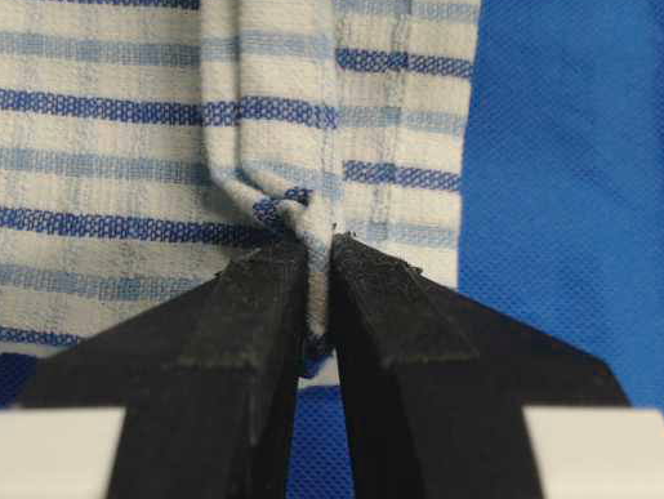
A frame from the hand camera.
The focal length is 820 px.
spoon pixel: Spoon not visible
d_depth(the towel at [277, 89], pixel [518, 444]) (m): 0.086
